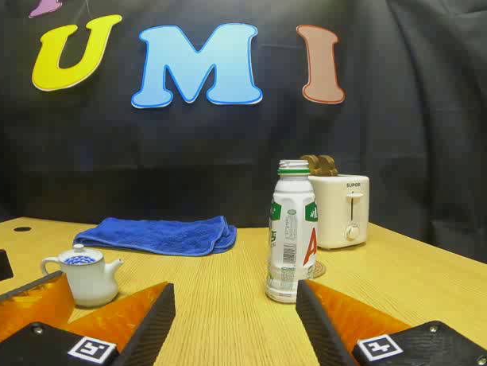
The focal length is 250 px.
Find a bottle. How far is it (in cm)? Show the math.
Position in the image: (294, 205)
Edge pixels: (270, 230), (316, 232)
Size in pixels = √((316 - 270)² + (232 - 230)²) = 46 px
True size ≈ 5.5 cm
Depth = focal length × true size / size in pixels = 250 × 5.5 / 46 = 29.9 cm
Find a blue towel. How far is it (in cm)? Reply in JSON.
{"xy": [164, 237], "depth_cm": 49.7}
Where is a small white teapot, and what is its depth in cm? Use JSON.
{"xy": [86, 269], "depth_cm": 24.1}
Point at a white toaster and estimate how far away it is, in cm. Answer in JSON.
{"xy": [344, 189], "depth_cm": 46.2}
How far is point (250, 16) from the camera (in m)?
0.644
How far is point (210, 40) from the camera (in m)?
0.625
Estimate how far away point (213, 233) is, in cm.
53.4
